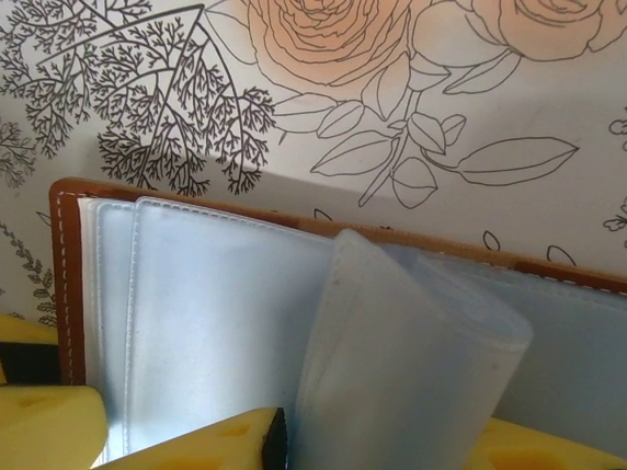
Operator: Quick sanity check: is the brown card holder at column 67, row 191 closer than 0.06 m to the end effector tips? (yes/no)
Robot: No.
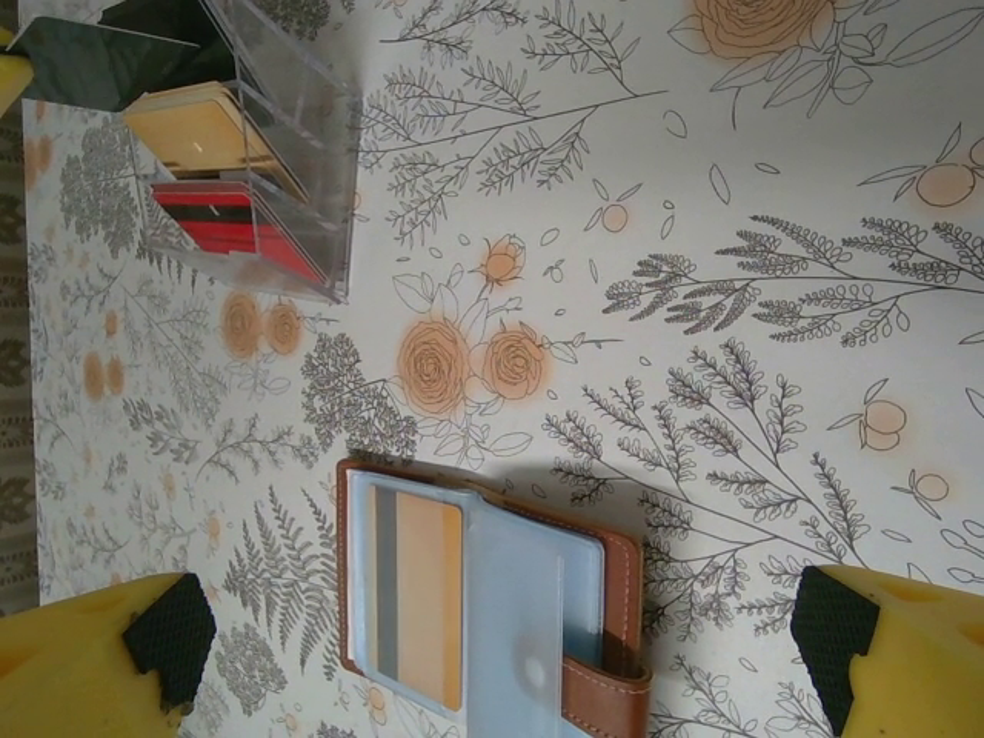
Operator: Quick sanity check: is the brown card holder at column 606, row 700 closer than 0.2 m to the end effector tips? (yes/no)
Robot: Yes.
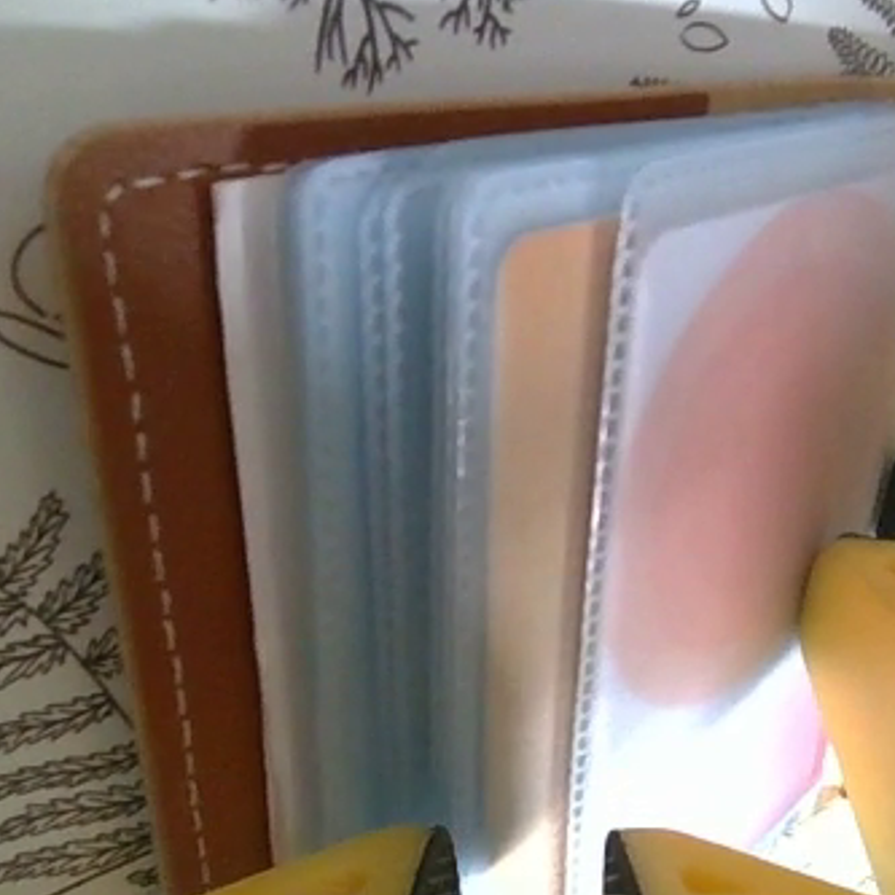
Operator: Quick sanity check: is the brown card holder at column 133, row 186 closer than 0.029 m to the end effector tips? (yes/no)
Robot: No.
